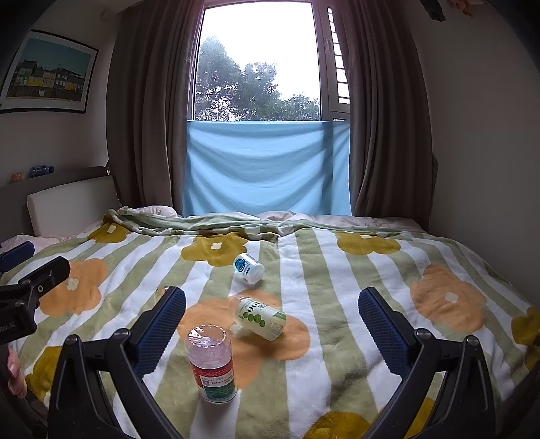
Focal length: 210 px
nearest to cam (the red-labelled bottle at (212, 363)|the white jar)	red-labelled bottle
the white jar length estimate (centimeters)	9.4
the blue cloth at (267, 165) to the white jar at (249, 267) dist (centimeters)	85.1
the blue cloth camera distance (centimeters)	124.2
3D distance between the blanket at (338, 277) and the green-dotted bottle at (262, 317) (centimeters)	28.9
